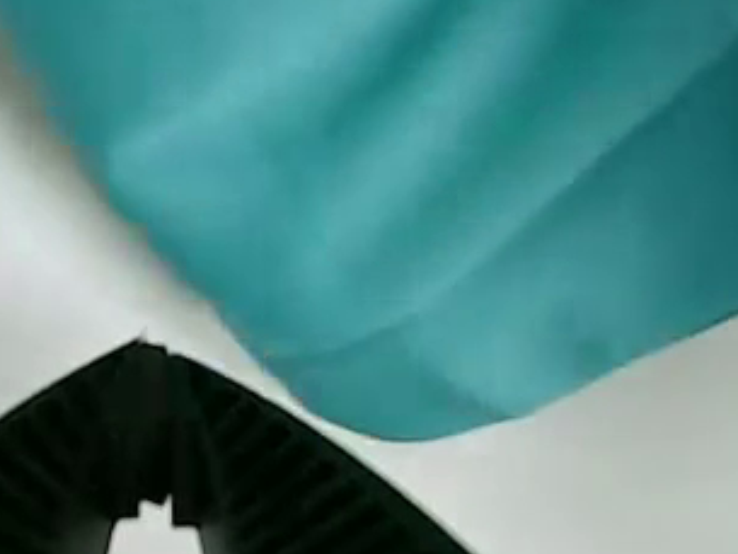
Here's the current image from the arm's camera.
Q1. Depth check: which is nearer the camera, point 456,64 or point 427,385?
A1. point 456,64

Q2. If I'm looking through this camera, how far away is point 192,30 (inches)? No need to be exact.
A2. approx. 5 inches

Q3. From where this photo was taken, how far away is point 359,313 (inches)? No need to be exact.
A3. approx. 7 inches

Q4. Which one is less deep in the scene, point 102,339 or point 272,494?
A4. point 272,494

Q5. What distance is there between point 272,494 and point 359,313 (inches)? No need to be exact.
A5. approx. 3 inches

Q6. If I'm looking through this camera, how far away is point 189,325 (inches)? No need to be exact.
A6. approx. 7 inches

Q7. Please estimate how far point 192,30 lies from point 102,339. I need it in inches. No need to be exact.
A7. approx. 2 inches

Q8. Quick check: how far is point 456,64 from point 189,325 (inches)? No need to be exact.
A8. approx. 2 inches

